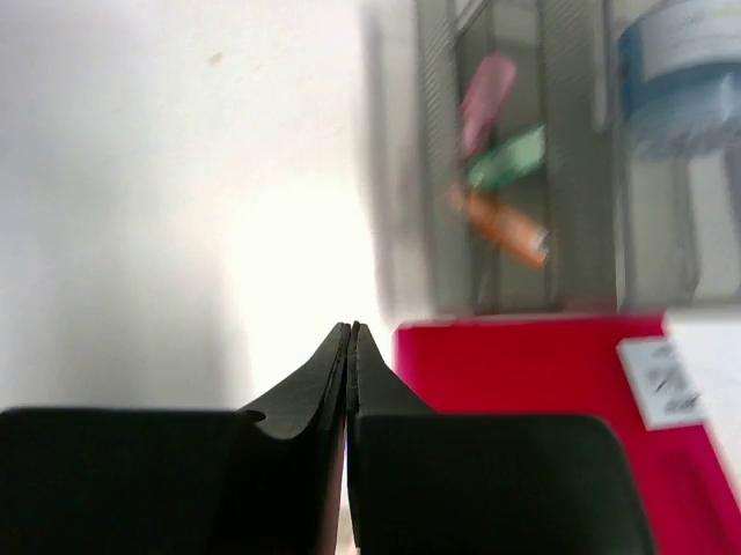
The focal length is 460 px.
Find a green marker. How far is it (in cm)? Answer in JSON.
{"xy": [507, 162], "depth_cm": 30.0}
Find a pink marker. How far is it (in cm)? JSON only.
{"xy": [494, 75], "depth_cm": 30.6}
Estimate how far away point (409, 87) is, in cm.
36.9
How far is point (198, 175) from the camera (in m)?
0.315
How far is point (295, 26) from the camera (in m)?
0.347
